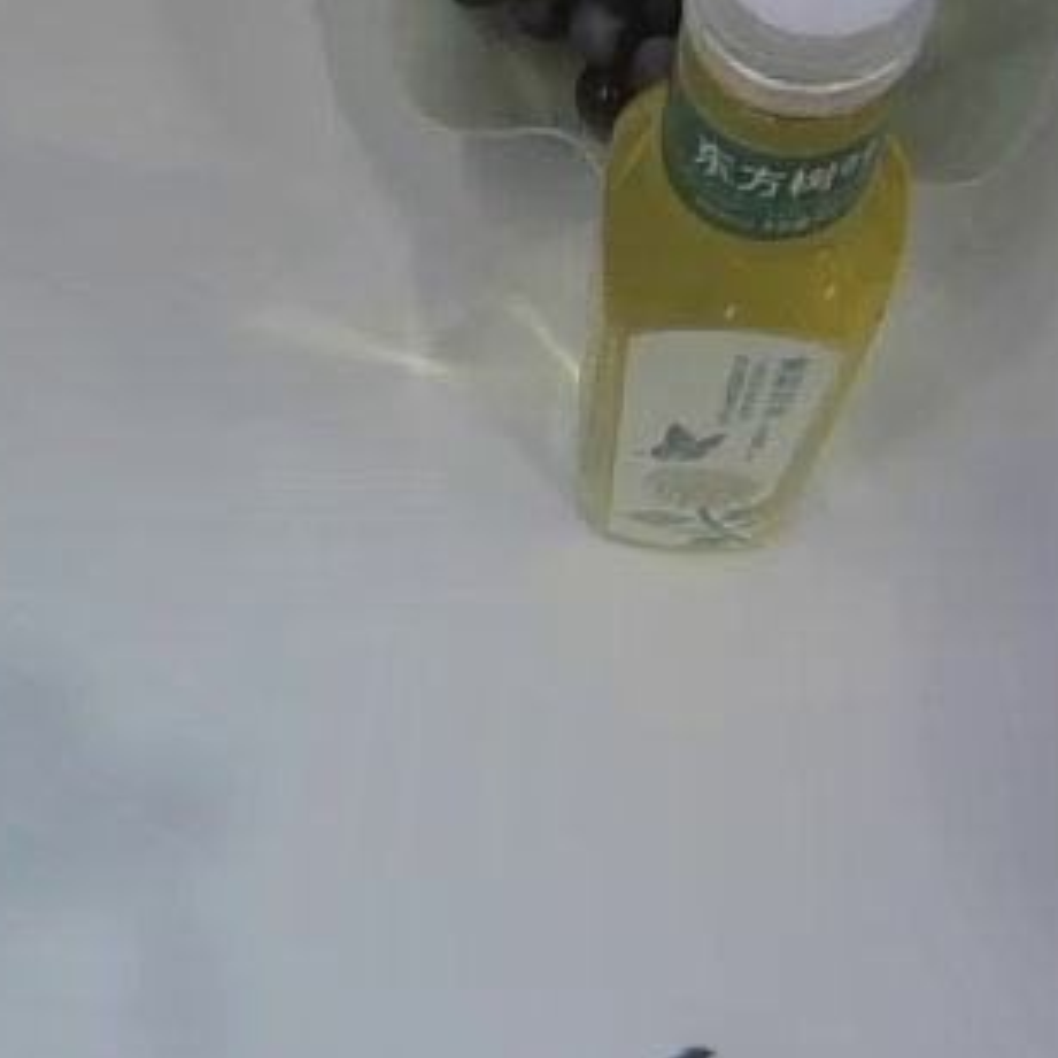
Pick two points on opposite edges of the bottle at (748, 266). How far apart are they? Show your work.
Actual span ~ 5.8 cm
Edges: (601, 250), (892, 283)
Span in pixels = sqrt((892 - 601)**2 + (283 - 250)**2) = 293 px
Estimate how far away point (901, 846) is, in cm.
44.4
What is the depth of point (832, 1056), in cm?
43.2
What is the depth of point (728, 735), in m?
0.45
